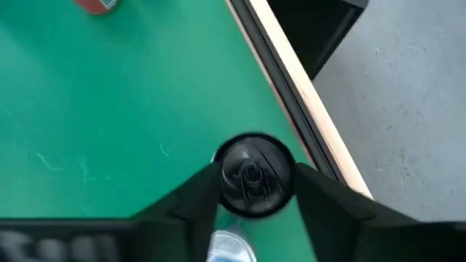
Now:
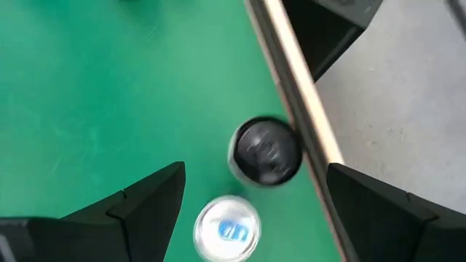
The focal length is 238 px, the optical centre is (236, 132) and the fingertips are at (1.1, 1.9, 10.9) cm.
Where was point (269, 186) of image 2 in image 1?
[262, 216]
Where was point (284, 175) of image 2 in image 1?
[277, 200]
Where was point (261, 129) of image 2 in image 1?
[243, 146]
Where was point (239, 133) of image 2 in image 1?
[219, 158]
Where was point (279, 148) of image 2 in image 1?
[268, 164]
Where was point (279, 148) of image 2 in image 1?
[267, 164]
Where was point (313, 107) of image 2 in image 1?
[312, 105]
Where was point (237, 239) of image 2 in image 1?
out of view
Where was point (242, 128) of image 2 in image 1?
[220, 151]
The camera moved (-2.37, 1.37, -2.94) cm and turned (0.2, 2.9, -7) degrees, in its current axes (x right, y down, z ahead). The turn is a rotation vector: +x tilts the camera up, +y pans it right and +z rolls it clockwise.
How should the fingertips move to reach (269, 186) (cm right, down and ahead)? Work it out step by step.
Same point in image 1: (262, 216)
Lens distortion: small
Corrected for the turn = (262, 216) rotated by (-0.2, -2.9, 7) degrees = (239, 218)
Disparity in y = 218 − 186 = 32 px
Pixels from centre = 218 − 132 = 86 px
Depth = (focal length × move down − pixels from centre × move ahead) ÷ disparity = (238 × 1.37 − 86 × (-2.94)) ÷ 32 = (326.06 − (-252.84)) ÷ 32 = 578.9 ÷ 32 = 18.1 cm
Right of the camera = (x − centre x) × depth ÷ focal length = (269 − 236) × 18.1 ÷ 238 = 2.5 cm
Down from the camera = (y − centre y) × depth ÷ focal length = (186 − 132) × 18.1 ÷ 238 = 4.1 cm
From the fingertips = (right, down, depth) − fingertips = (2.5, 4.1, 18.1) − (1.1, 1.9, 10.9) = (1.4, 2.2, 7.2) cm
Between the fingers? no
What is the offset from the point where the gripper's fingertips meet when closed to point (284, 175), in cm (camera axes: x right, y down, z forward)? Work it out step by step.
Same point in image 1: (277, 200)
Lens distortion: small
Corrected for the turn = (277, 200) rotated by (-0.2, -2.9, 7) degrees = (256, 204)
Disparity in y = 204 − 175 = 29 px
Pixels from centre = 204 − 132 = 72 px
Depth = (focal length × move down − pixels from centre × move ahead) ÷ disparity = (238 × 1.37 − 72 × (-2.94)) ÷ 29 = (326.06 − (-211.68)) ÷ 29 = 537.74 ÷ 29 = 18.5 cm
Right of the camera = (x − centre x) × depth ÷ focal length = (284 − 236) × 18.5 ÷ 238 = 3.7 cm
Down from the camera = (y − centre y) × depth ÷ focal length = (175 − 132) × 18.5 ÷ 238 = 3.3 cm
From the fingertips = (right, down, depth) − fingertips = (3.7, 3.3, 18.5) − (1.1, 1.9, 10.9) = (2.6, 1.4, 7.6) cm
Between the fingers? no
